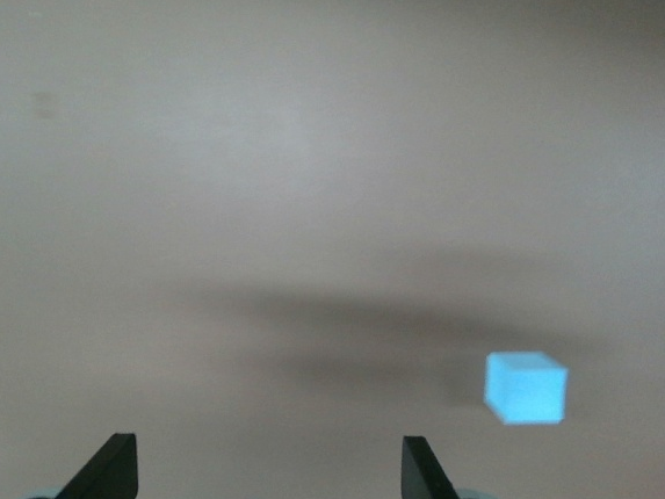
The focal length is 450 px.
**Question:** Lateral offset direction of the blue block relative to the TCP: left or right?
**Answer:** Pretty sure it's right.

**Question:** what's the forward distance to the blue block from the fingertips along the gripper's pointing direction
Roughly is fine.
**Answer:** Estimated 325 mm.

